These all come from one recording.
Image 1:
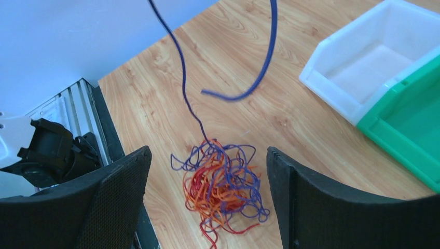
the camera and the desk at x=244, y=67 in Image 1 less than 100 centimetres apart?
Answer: yes
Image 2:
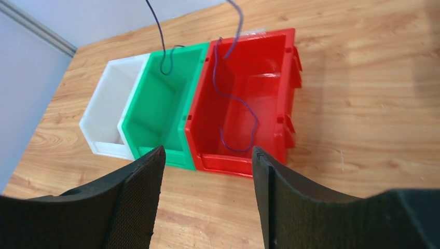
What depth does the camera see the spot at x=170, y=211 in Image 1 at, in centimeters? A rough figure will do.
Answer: 36
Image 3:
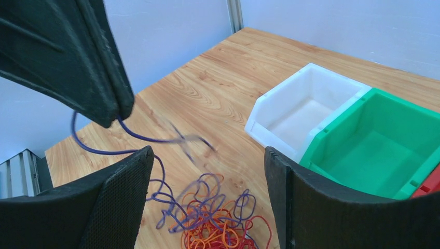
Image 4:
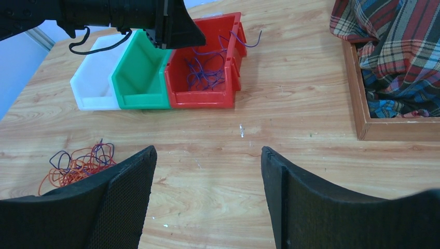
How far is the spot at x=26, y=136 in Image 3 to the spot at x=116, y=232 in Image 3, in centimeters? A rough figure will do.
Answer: 63
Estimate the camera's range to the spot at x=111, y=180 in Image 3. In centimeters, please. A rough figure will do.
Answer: 9
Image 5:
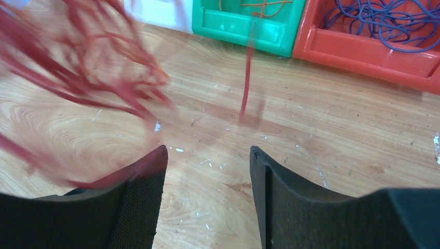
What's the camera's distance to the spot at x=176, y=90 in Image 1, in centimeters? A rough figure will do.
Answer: 49
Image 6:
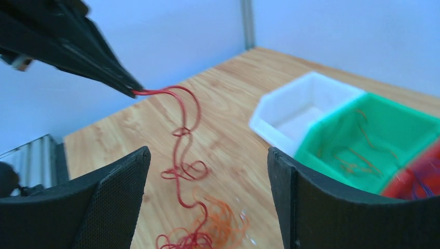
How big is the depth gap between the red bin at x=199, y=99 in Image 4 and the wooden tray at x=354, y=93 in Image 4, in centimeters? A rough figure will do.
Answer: 7
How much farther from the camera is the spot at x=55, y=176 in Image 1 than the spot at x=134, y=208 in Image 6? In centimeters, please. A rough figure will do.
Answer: 22
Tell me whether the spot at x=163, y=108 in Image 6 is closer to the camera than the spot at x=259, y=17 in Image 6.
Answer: yes
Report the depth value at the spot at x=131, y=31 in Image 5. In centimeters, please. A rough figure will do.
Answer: 34
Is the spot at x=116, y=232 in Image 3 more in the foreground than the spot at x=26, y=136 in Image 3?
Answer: yes
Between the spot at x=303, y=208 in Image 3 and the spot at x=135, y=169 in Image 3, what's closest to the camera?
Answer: spot at x=303, y=208 in Image 3
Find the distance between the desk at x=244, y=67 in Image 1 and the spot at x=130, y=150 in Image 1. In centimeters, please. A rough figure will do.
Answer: 29
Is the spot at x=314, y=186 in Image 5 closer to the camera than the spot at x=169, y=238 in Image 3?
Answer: yes
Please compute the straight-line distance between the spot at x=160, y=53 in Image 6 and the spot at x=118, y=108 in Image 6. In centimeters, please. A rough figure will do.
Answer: 21
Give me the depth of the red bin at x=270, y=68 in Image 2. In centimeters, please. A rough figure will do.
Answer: 33
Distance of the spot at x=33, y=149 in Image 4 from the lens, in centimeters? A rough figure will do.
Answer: 53
